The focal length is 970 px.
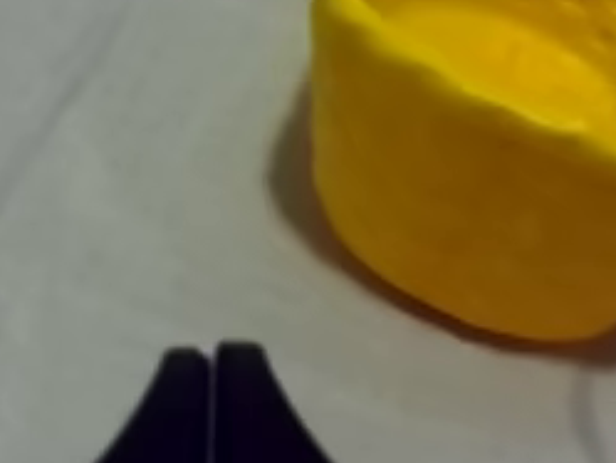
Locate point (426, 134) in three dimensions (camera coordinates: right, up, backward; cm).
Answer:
(3.4, 2.7, -27.4)

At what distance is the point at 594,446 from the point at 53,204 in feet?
0.684

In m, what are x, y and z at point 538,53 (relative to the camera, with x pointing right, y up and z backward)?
(0.113, 0.085, -0.454)

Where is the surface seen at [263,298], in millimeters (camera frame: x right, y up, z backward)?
(-15, -23, -329)

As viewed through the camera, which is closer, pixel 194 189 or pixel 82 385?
pixel 82 385

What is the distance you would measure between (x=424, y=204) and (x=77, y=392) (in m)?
0.121

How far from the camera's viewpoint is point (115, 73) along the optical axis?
1.256 feet

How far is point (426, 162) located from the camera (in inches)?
11.11

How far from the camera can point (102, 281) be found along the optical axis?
31.8 cm

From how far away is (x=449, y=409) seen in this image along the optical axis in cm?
31.7

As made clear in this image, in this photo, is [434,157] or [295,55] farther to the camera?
[295,55]

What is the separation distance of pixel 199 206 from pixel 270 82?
79mm

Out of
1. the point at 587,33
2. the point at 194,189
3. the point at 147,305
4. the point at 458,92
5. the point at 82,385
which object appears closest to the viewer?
the point at 458,92

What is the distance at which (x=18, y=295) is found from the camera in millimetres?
305

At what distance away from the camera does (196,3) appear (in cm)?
42.4

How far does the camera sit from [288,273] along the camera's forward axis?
33.9 cm

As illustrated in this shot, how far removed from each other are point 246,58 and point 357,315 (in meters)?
0.134

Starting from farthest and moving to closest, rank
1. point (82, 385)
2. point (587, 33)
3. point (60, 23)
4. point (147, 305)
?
point (587, 33)
point (60, 23)
point (147, 305)
point (82, 385)

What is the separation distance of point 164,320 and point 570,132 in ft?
0.470

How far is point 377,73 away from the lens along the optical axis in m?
0.269

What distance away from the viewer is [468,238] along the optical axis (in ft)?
0.979

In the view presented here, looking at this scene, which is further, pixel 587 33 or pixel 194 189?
pixel 587 33

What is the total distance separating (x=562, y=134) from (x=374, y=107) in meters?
0.057
